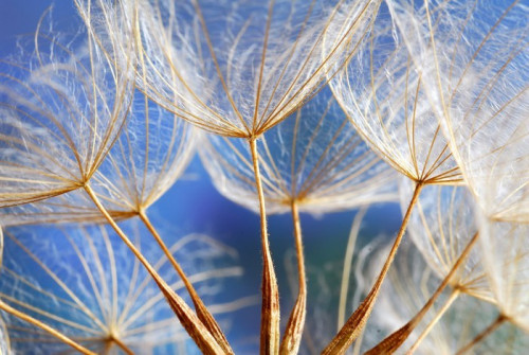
The real-world width of the slender stalk at x=348, y=266 is close to 1 millimeter.
The range from the camera to the slender stalk at x=348, y=266 is 153 millimeters.
The dandelion seed at x=303, y=164 lies at roughly 117 millimeters from the camera.
